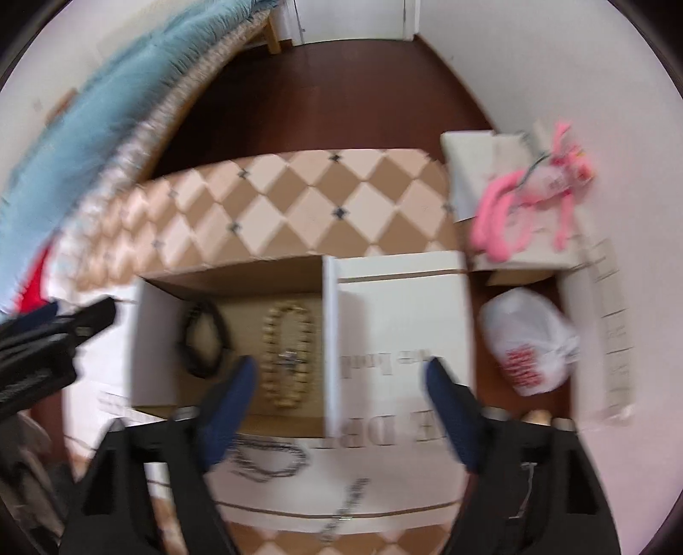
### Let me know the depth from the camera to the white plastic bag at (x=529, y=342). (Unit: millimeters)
474mm

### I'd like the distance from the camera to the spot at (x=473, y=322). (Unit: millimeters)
658mm

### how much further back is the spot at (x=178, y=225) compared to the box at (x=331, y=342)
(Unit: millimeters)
133mm

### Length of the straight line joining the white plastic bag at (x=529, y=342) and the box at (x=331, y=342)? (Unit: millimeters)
545mm

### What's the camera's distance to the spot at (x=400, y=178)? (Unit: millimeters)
280mm

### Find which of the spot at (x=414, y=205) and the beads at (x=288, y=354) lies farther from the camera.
the spot at (x=414, y=205)

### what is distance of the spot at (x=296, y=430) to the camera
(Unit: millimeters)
158mm

